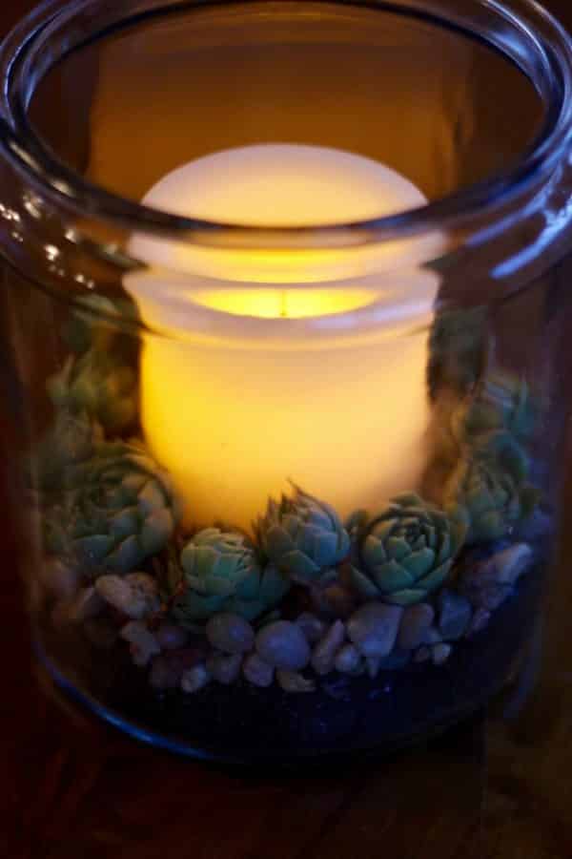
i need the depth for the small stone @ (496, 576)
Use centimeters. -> The small stone @ (496, 576) sits about 50.5 cm away.
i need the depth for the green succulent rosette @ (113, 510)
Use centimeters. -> The green succulent rosette @ (113, 510) sits about 48.8 cm away.
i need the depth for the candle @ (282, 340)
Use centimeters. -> The candle @ (282, 340) sits about 46.1 cm away.
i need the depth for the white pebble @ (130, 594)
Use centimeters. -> The white pebble @ (130, 594) sits about 49.1 cm away.
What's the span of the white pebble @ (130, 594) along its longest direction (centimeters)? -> 1.7 cm or so.
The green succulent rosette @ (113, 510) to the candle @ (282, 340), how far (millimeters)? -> Approximately 66 mm.
